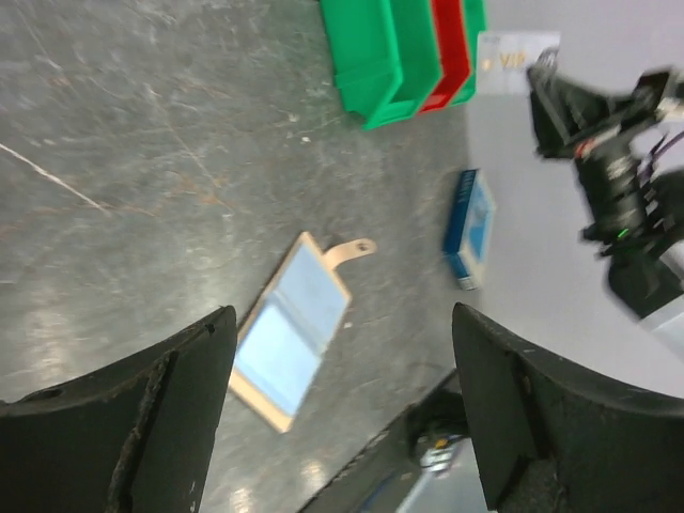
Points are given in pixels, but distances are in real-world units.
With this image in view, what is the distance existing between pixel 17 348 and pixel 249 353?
15.7cm

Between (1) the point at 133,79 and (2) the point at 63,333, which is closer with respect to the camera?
(2) the point at 63,333

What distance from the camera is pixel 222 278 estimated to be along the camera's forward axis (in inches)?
13.03

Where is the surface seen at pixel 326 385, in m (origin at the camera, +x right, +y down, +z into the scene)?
(-0.023, 0.132, 0.434)

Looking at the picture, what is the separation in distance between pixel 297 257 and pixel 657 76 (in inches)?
16.47

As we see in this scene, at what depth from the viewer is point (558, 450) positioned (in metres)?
0.07

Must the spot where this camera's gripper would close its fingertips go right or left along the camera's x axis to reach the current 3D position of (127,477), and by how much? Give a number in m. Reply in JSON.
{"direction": "left", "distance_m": 0.038}

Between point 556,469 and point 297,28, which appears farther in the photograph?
point 297,28

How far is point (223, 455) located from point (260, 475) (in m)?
0.05

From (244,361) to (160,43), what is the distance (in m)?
0.24

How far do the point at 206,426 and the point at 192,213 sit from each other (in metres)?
0.22

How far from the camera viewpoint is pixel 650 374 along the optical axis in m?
0.76

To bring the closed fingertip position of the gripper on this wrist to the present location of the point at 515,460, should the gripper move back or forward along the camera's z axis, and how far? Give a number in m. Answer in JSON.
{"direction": "back", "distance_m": 0.057}

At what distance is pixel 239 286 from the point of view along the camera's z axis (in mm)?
344

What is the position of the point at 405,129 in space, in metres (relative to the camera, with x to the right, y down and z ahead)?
(0.081, -0.182, 0.596)

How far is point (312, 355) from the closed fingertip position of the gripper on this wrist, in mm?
269

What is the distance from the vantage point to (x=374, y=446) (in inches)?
19.89

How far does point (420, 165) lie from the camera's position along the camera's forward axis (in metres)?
0.63

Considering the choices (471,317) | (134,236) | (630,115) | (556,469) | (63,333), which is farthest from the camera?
(630,115)

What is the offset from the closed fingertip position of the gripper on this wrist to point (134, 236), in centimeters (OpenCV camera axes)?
(-13.8, -3.3, 12.4)

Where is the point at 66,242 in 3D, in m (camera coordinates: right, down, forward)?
(-0.163, -0.009, 0.240)

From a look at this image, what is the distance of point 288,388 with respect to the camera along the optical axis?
37.7 cm

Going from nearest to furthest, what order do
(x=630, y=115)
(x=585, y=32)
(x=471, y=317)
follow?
1. (x=471, y=317)
2. (x=630, y=115)
3. (x=585, y=32)

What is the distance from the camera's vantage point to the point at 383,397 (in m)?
0.53

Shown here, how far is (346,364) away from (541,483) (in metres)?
0.39

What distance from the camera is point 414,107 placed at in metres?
0.53

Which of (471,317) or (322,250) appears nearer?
(471,317)
